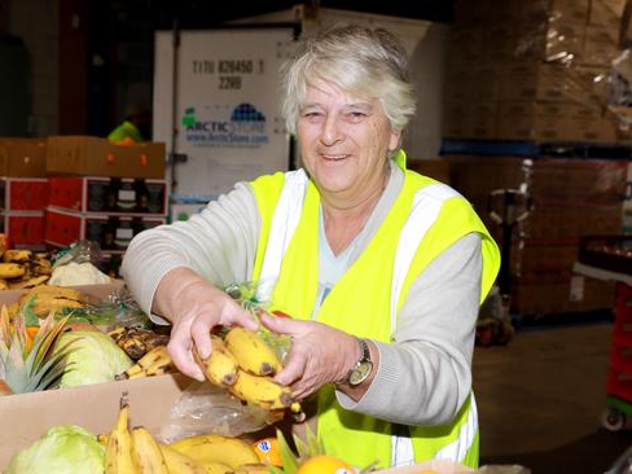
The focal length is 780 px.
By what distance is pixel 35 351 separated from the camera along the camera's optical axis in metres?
1.39

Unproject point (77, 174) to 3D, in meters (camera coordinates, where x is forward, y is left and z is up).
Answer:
(5.54, 1.73, 0.45)

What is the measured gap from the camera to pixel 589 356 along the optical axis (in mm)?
6356

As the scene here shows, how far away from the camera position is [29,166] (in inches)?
232

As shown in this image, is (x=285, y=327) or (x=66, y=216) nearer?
(x=285, y=327)

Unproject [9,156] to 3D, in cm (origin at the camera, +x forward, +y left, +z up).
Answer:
(576, 231, 61)

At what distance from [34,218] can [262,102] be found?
2.07m

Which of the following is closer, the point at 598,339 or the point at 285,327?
the point at 285,327

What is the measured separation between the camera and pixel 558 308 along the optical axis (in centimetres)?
721

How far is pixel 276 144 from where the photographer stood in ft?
21.3

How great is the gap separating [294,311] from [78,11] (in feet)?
28.4

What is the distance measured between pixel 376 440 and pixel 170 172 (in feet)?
17.7

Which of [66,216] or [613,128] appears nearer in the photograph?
[66,216]

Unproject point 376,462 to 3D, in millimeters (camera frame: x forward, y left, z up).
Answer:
(1163, -90, -337)

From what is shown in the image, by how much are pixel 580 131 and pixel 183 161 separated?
3510mm

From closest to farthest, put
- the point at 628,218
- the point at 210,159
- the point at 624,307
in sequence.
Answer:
1. the point at 624,307
2. the point at 210,159
3. the point at 628,218

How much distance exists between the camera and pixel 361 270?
1.59m

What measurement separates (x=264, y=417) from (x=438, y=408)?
1.01 feet

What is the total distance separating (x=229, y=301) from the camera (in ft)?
4.06

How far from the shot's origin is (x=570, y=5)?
6603 millimetres

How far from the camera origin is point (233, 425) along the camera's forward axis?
1.39 m

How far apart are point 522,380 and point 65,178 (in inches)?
142

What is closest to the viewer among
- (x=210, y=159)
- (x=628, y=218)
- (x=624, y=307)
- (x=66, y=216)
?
(x=624, y=307)
